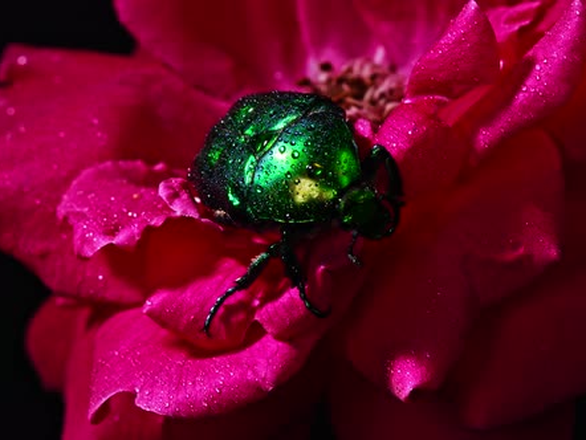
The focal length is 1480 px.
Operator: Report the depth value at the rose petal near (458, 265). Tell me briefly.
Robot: 11.3 centimeters or so.
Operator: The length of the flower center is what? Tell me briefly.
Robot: Around 1.0 centimeters long.
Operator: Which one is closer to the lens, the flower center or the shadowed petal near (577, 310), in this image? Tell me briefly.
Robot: The shadowed petal.
